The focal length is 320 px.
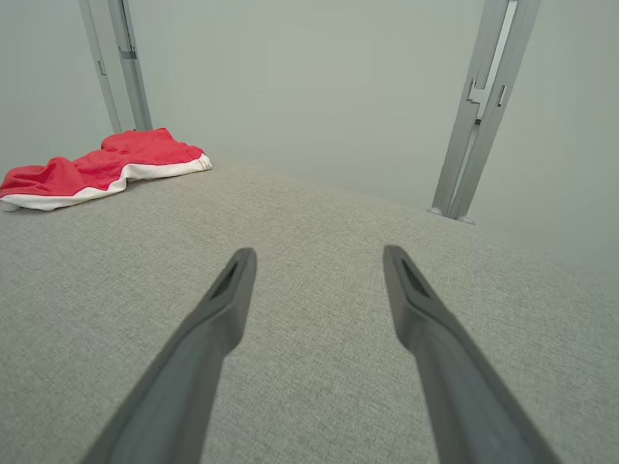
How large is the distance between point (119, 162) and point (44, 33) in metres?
0.710

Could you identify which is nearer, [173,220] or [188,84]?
[173,220]

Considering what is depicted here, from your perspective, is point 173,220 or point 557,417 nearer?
point 557,417

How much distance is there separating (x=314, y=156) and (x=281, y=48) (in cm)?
26.4

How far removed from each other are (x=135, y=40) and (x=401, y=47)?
846 millimetres

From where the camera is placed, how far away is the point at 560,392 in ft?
0.662

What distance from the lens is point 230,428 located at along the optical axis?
0.596 ft

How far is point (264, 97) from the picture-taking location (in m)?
0.820

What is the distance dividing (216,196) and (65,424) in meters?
0.285

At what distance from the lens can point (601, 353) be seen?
0.229m

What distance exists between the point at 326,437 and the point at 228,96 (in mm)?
890

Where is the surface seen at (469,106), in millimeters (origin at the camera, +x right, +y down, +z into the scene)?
(300, -236, 596)

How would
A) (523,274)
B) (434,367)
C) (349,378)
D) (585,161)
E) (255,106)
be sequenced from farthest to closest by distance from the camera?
1. (255,106)
2. (585,161)
3. (523,274)
4. (349,378)
5. (434,367)

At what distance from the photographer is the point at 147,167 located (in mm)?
444

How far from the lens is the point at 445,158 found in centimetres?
65.7

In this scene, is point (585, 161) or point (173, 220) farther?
point (585, 161)

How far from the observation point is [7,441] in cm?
17.8

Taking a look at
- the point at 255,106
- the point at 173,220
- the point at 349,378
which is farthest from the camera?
the point at 255,106

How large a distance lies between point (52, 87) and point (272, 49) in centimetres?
63.8

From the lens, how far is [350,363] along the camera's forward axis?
215mm

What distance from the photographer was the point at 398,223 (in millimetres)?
379

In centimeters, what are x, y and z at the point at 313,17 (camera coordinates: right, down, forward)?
(0.7, -45.7, 66.6)

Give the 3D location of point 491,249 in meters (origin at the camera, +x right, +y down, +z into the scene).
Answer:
(0.195, 0.019, 0.341)
